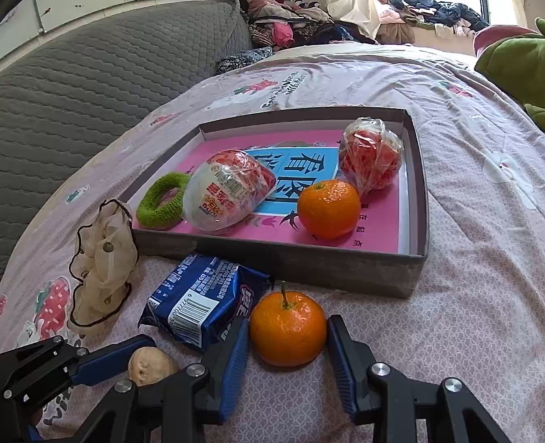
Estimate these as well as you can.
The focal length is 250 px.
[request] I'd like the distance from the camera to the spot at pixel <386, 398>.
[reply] 5.4 centimetres
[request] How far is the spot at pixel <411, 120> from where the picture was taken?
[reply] 21.6 centimetres
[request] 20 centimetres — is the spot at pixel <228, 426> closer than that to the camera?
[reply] yes
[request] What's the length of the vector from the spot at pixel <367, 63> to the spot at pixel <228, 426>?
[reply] 77.7 centimetres
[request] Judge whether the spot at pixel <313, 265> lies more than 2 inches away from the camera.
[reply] yes
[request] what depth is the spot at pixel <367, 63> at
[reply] 56.0 centimetres
